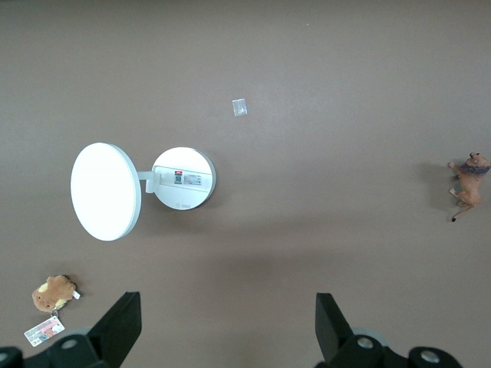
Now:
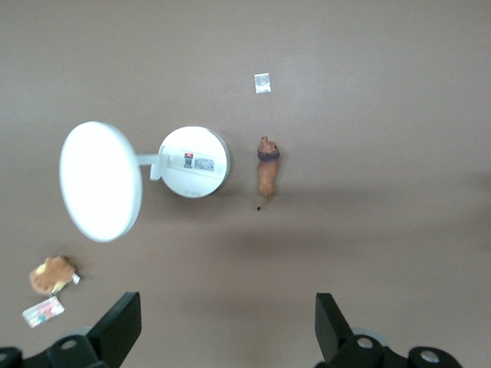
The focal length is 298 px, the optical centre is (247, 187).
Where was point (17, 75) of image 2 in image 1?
[22, 112]
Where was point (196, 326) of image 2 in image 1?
[192, 333]
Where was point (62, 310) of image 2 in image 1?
[62, 328]
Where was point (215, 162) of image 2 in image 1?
[202, 177]
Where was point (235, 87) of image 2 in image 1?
[216, 111]
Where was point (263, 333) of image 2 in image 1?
[255, 335]
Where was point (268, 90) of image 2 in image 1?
[245, 112]
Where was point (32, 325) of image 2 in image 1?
[34, 345]
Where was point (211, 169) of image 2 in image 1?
[198, 183]
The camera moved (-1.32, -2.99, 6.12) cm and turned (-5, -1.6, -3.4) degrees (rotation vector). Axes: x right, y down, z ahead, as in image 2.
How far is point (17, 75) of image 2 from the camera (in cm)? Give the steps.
Match in image 1: (22, 112)
Lens distortion: small
With the camera's turn undone = (22, 112) rotated by (5, 1.6, 3.4) degrees = (34, 72)
Parallax in x = 34 - 17 = 17 px
Pixels from centre = 34 - 247 = -213 px
Depth = (focal length * move right - pixels from centre * move ahead) / parallax = (298 * (-1.32) - (-213) * 6.12) / 17 = (-393.36 - (-1303.56)) / 17 = 910.2 / 17 = 53.5 cm
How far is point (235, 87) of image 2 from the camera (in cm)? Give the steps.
Match in image 1: (216, 111)
Lens distortion: small
With the camera's turn undone = (216, 111) rotated by (5, 1.6, 3.4) degrees = (229, 81)
Parallax in x = 229 - 235 = -6 px, too small to triangulate
Estimated depth ≈ 49.0 cm
